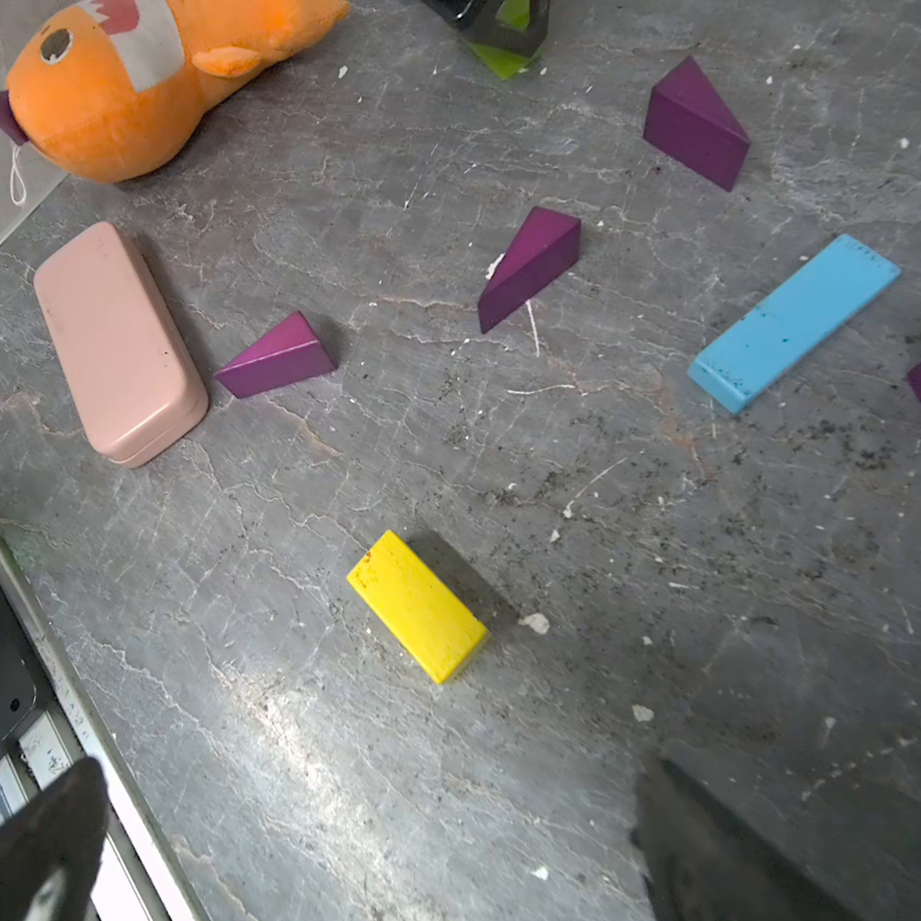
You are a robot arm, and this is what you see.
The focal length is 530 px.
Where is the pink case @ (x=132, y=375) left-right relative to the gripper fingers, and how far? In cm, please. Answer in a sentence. Measured sideways from the fingers, the position of the pink case @ (x=132, y=375) is 14.8 cm left.
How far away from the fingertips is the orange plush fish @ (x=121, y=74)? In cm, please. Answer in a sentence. Right now, the orange plush fish @ (x=121, y=74) is 40.3 cm from the gripper tips.
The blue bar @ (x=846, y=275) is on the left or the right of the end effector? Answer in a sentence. To bring the tool in line with the blue bar @ (x=846, y=275), nudge it right.
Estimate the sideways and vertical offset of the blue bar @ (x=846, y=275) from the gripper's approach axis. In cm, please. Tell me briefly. Shift 20.5 cm right and 5.6 cm up.
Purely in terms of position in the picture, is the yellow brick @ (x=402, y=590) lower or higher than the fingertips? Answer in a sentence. The yellow brick @ (x=402, y=590) is higher in the picture.
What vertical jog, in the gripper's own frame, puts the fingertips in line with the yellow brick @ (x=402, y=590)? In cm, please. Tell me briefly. You'd move 5.6 cm down.
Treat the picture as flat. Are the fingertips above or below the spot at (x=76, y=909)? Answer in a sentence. The fingertips appear above the spot at (x=76, y=909) in the picture.
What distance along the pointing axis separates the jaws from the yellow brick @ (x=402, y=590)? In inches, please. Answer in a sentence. Along the gripper's pointing direction, the yellow brick @ (x=402, y=590) lies ahead of the fingertips by 4.9 in.
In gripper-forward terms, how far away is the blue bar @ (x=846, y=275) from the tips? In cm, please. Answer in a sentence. In the gripper's forward direction, the gap from the tips to the blue bar @ (x=846, y=275) measures 18.9 cm.
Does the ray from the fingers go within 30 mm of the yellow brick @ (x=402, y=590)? no
